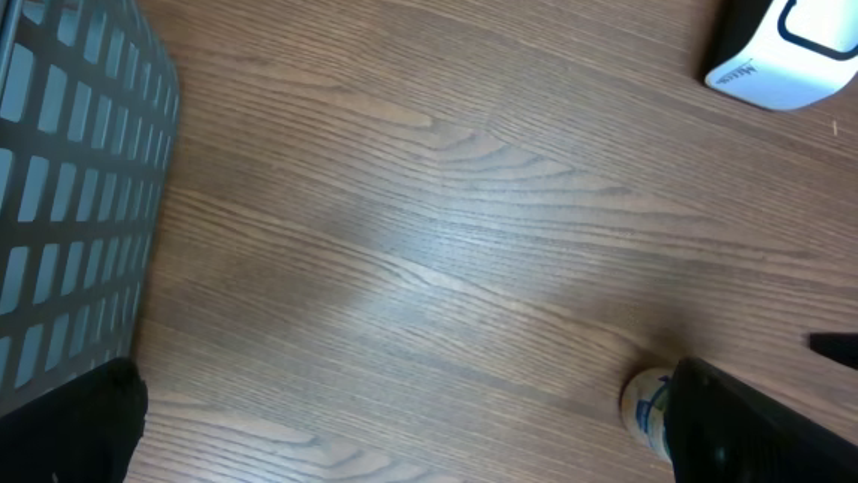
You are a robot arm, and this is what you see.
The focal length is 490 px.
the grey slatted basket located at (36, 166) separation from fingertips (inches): 6.4
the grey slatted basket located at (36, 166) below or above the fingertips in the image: above
